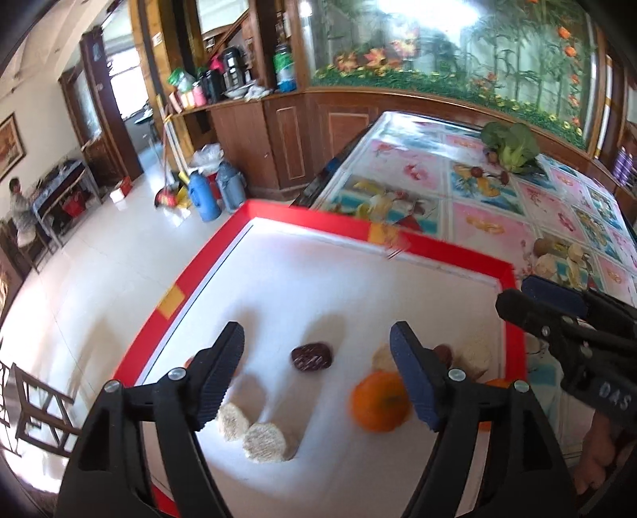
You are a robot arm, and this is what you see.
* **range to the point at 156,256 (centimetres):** 138.6
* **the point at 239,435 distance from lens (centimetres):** 10.9
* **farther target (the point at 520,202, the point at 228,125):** point at 228,125
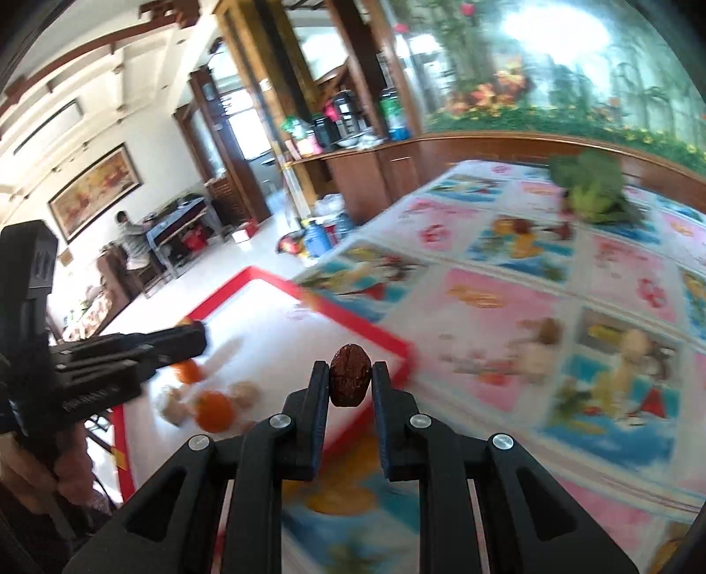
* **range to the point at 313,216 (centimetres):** 196.6
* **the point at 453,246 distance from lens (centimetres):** 30.9
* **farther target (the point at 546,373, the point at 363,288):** point at 363,288
